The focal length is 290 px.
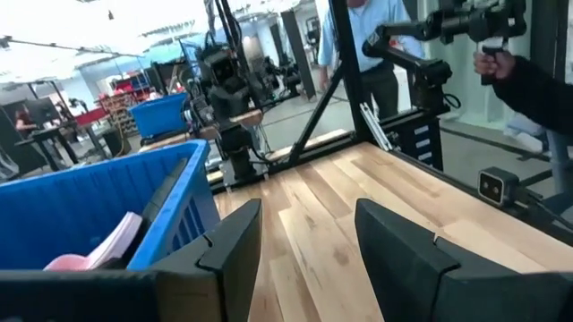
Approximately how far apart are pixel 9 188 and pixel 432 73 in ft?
3.25

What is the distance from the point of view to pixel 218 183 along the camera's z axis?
804 millimetres

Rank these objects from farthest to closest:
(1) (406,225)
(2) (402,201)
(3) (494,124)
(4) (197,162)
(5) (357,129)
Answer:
1. (3) (494,124)
2. (5) (357,129)
3. (2) (402,201)
4. (4) (197,162)
5. (1) (406,225)

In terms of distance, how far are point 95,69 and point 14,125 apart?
4.246 ft

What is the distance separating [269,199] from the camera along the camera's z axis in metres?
0.68

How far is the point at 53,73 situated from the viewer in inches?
167.59

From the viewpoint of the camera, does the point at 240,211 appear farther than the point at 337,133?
No

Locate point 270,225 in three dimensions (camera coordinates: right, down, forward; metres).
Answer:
(-0.035, 0.123, 0.575)

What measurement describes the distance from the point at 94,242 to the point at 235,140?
0.38m

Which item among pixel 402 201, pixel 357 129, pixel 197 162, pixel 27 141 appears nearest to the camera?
pixel 197 162

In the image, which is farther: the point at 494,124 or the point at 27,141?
the point at 27,141

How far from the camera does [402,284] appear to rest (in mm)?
74

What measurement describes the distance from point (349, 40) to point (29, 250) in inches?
32.65

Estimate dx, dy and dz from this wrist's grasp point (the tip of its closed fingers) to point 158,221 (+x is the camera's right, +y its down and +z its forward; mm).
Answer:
(-128, 33, 153)

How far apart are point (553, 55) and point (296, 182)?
1.84 m

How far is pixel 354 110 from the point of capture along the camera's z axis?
807 millimetres

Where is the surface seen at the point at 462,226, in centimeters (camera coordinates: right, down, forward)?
(25.9, 9.4, 42.9)

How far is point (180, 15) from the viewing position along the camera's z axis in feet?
14.10

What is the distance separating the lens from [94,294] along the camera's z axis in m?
0.03

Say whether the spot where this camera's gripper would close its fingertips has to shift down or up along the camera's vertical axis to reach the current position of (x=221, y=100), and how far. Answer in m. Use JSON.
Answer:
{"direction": "up", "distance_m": 0.142}

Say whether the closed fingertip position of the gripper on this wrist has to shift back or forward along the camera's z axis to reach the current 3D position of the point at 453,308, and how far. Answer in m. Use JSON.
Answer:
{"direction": "back", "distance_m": 0.054}

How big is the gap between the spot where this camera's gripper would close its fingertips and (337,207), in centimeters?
47.3

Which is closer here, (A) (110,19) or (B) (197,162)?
(B) (197,162)

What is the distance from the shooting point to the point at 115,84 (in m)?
4.45

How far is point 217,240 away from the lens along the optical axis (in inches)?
2.77

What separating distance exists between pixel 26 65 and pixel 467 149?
570.2 centimetres

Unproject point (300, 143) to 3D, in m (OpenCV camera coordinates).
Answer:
(0.033, -0.057, 0.812)
